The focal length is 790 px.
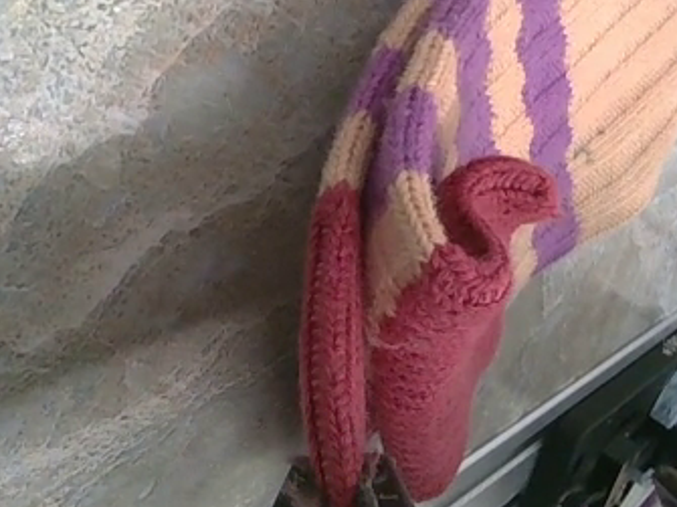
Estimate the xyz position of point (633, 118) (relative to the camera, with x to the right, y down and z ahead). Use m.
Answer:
(0.061, -0.028, 0.165)

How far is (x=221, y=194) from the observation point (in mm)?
107

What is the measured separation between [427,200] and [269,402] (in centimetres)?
6.3

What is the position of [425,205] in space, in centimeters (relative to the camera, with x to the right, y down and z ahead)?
(1.0, -0.5, 8.8)

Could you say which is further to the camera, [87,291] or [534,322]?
[534,322]

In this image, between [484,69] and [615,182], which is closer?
[484,69]

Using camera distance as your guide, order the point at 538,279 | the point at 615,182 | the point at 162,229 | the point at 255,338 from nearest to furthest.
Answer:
the point at 162,229 < the point at 255,338 < the point at 615,182 < the point at 538,279

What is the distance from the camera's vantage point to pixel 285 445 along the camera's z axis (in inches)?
5.85

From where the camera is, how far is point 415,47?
3.98 inches

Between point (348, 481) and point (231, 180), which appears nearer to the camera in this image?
point (348, 481)

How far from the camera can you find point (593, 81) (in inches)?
5.73

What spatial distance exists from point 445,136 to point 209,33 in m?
0.033

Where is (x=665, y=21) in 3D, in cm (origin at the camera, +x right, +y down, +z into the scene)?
(6.4, -4.6, 15.4)

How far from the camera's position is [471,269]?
87 millimetres

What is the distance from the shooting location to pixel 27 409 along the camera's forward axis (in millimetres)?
100

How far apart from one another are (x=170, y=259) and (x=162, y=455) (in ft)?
0.118

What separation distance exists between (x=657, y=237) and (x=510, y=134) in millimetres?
138

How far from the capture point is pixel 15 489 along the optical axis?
10.5 centimetres

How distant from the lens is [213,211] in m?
0.107

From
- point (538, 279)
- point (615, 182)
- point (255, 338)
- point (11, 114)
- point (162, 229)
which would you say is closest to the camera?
point (11, 114)

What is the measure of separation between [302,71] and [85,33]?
33 mm

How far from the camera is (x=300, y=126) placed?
11.2 centimetres
